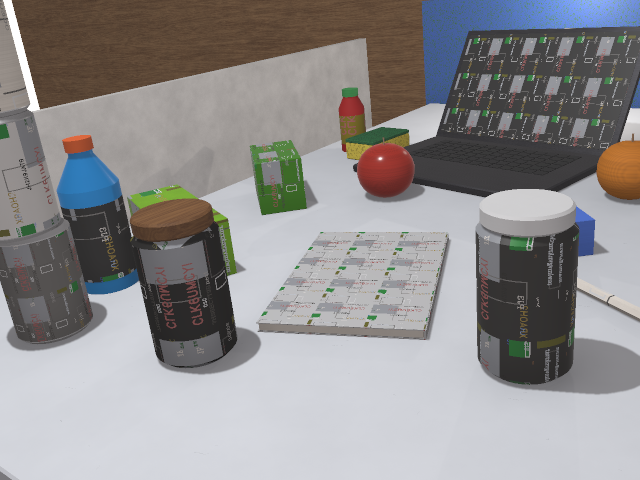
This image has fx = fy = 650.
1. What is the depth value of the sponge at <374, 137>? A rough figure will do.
Depth: 45 inches.
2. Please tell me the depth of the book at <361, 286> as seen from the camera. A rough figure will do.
Somewhere near 26 inches.
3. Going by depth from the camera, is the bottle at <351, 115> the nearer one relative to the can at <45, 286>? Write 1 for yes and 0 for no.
0
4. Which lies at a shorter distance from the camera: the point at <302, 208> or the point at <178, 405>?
The point at <178, 405> is nearer.
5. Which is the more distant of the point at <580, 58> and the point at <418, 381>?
I'd go with the point at <580, 58>.
